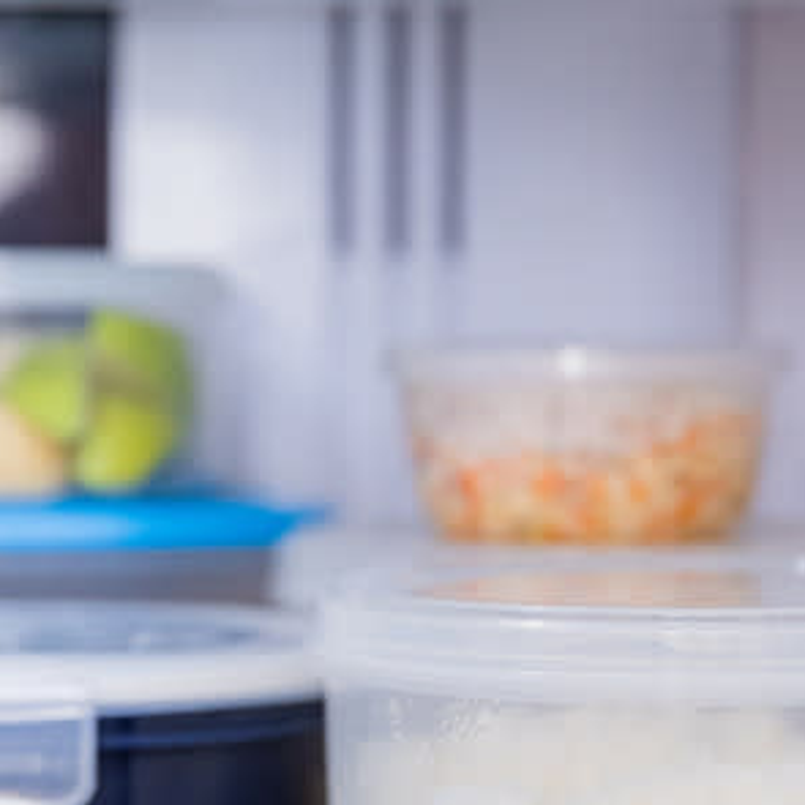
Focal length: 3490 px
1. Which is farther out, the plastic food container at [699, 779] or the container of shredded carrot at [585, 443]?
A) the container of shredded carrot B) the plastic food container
A
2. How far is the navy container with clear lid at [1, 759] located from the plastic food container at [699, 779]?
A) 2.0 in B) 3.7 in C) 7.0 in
C
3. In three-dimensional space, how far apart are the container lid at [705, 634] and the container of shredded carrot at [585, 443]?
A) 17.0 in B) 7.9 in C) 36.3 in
B
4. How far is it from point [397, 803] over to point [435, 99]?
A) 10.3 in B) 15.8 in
B
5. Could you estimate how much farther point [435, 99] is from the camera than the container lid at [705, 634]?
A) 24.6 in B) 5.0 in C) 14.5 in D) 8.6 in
C
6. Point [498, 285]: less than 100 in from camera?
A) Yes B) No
A
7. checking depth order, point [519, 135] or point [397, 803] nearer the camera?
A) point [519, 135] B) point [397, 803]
B
